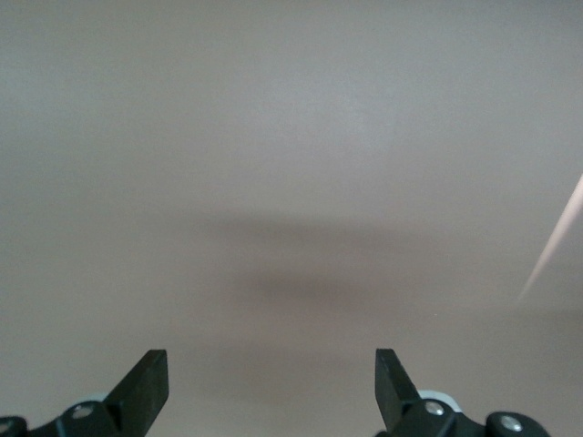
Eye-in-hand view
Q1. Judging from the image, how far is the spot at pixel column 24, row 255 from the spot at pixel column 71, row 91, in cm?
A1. 26.4 centimeters

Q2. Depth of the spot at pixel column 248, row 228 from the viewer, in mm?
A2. 510 millimeters

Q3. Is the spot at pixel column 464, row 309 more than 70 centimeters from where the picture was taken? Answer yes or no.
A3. no

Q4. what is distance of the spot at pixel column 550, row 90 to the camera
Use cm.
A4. 44.6 centimeters

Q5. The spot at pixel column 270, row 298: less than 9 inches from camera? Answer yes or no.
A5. no

